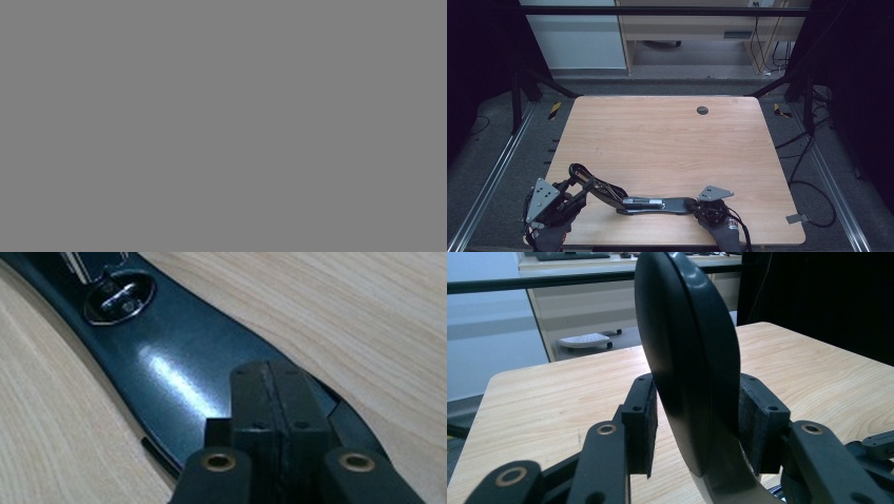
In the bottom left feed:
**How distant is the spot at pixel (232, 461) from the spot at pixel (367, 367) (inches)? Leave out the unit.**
3.6

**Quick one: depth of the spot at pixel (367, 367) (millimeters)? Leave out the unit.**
139

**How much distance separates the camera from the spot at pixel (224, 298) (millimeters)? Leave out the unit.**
165

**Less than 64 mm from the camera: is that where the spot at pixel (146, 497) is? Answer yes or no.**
No

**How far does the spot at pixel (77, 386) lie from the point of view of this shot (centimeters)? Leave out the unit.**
15.0

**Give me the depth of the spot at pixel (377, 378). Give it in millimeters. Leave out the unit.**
136

